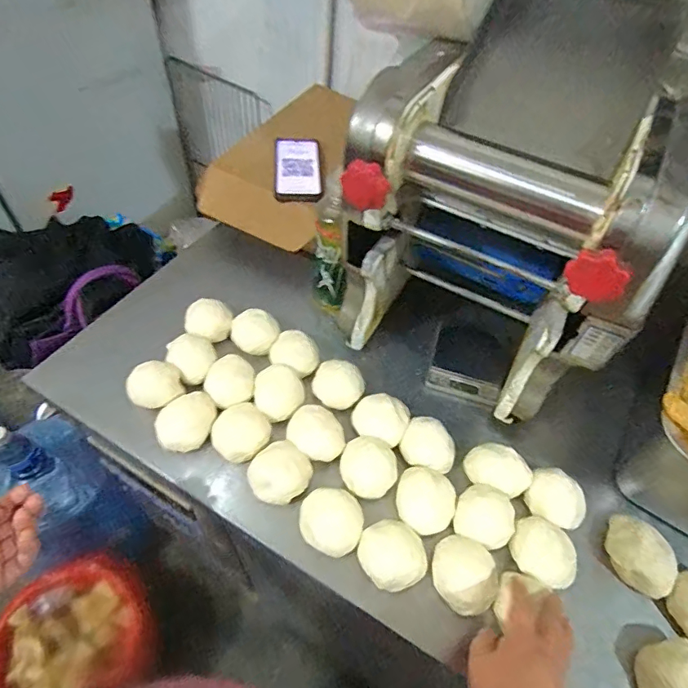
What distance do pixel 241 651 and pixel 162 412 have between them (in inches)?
32.86

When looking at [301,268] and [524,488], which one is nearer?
[524,488]

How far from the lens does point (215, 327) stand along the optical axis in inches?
26.54

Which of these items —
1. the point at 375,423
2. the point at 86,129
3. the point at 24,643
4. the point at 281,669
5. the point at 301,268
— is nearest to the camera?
the point at 375,423

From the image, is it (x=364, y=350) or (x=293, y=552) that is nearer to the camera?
(x=293, y=552)

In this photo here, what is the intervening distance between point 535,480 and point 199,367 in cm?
44.6

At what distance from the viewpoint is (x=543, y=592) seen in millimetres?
469

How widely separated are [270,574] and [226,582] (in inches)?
4.25

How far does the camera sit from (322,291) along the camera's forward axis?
0.71 meters

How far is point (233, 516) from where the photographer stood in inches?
21.56

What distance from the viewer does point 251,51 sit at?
108.7cm

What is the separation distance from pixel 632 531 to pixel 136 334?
675 mm

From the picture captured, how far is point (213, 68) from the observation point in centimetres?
113.5

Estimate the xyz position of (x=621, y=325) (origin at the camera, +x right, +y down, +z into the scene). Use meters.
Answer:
(0.247, -0.017, 0.413)

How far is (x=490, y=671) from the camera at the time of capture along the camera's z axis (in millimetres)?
373

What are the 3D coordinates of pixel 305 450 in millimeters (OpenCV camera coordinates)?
(-47, 130, 578)

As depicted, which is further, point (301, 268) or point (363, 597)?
point (301, 268)

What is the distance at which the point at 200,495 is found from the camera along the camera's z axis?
22.05 inches

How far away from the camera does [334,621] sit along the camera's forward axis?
1.11 m

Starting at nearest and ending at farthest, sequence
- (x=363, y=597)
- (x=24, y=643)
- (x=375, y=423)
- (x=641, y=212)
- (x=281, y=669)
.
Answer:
(x=641, y=212) < (x=363, y=597) < (x=375, y=423) < (x=24, y=643) < (x=281, y=669)

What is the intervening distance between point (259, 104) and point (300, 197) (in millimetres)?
588

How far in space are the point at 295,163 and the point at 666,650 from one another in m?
0.81

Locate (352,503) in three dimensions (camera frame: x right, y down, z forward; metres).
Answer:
(0.009, 0.181, 0.534)
